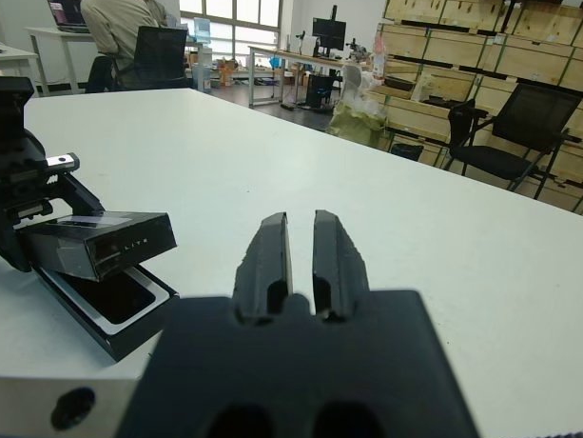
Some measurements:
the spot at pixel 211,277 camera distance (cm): 25
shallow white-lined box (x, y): 108,306
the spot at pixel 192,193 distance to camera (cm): 37
